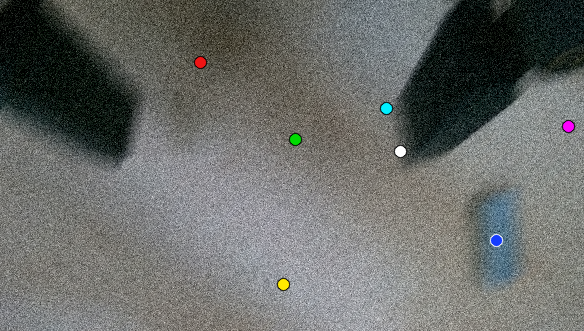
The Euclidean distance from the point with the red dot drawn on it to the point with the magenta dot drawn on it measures 0.15 m.
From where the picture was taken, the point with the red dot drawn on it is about 0.11 m away.
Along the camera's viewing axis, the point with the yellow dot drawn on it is 0.12 m out.
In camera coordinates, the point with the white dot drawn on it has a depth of 0.12 m.
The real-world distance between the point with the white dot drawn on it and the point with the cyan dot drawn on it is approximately 0.02 m.
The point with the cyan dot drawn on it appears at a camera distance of 0.12 m.
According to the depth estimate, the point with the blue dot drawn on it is 0.12 m from the camera.
